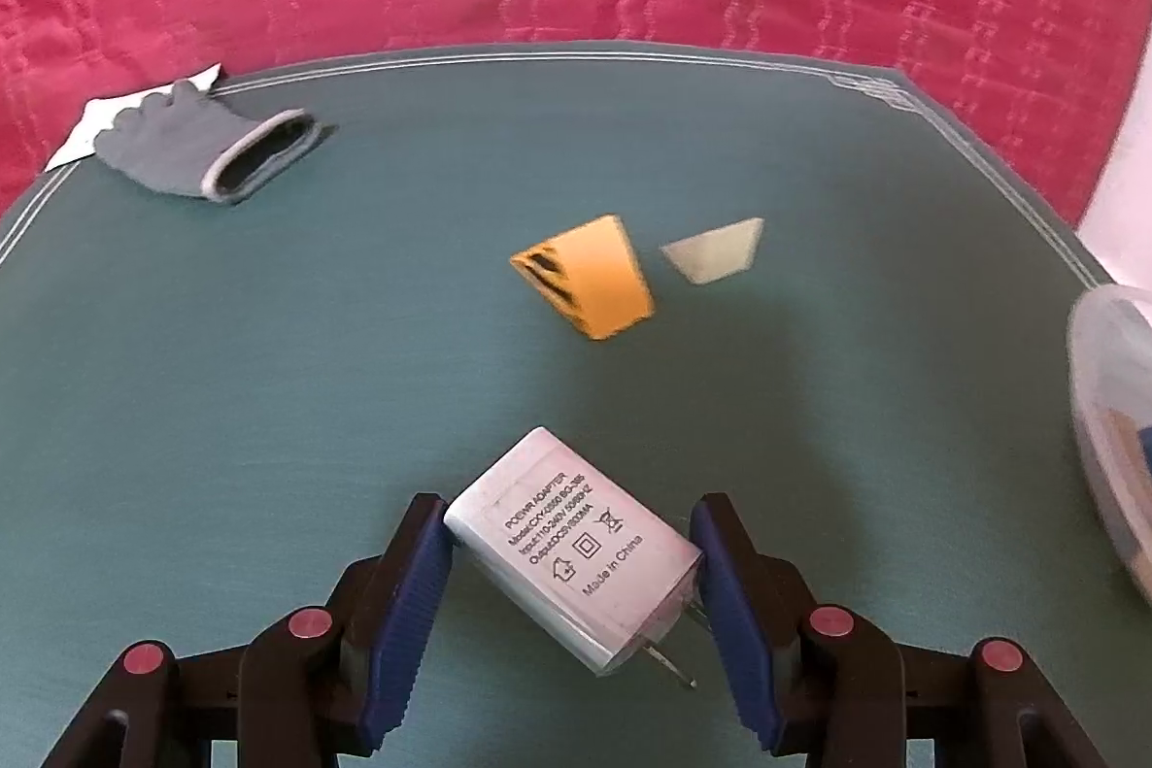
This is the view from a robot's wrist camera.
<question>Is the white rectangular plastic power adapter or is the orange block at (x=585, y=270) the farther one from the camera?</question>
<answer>the orange block</answer>
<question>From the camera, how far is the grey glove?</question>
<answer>It's 29.5 cm away.</answer>
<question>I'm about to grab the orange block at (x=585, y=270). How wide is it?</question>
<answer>I'd estimate 3.8 cm.</answer>
